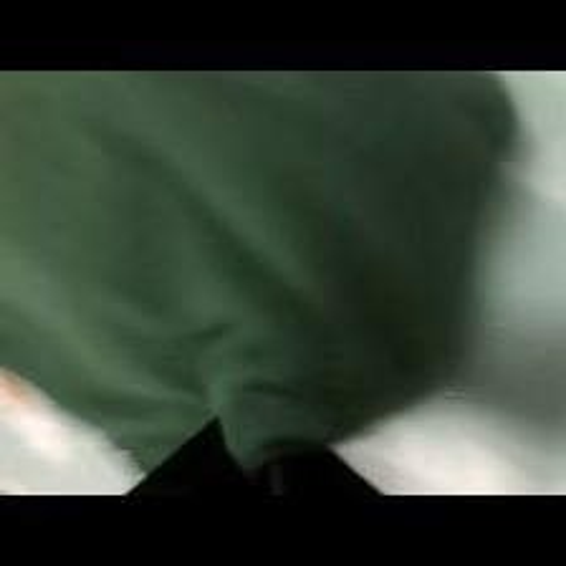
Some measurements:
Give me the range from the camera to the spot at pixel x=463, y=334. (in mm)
127 millimetres
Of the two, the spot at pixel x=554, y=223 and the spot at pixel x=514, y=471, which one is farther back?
The spot at pixel x=514, y=471
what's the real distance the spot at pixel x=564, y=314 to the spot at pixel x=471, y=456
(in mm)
49 millimetres
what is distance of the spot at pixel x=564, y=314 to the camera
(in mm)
108 millimetres
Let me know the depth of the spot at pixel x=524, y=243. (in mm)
106 millimetres
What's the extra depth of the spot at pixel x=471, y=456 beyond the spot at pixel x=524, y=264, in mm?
35 millimetres
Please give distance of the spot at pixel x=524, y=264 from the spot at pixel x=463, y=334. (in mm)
24 millimetres
